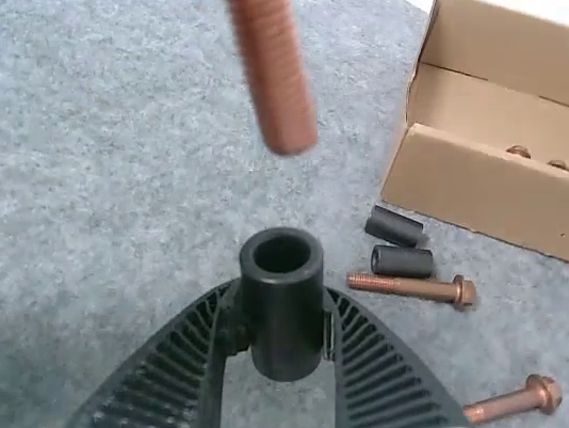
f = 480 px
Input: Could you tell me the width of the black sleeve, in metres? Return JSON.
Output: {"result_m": 0.020}
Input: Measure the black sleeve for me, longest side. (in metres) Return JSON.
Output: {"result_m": 0.042}
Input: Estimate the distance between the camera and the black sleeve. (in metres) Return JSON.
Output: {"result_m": 0.110}
